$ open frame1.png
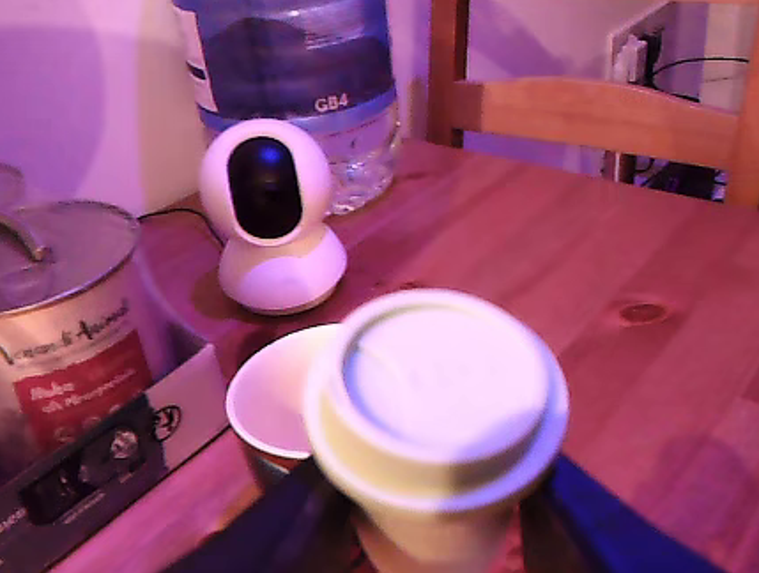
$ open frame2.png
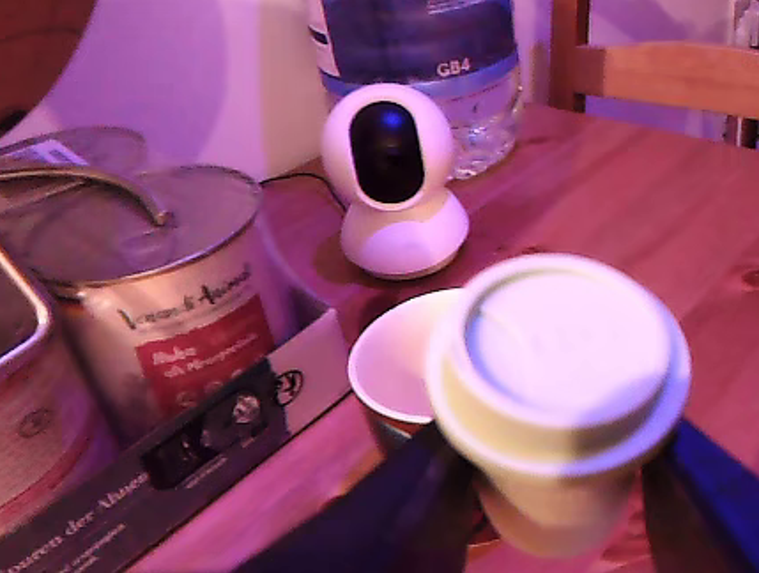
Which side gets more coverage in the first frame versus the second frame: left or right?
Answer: right
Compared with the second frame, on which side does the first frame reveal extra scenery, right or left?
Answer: right
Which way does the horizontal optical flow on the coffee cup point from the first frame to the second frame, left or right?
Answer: right
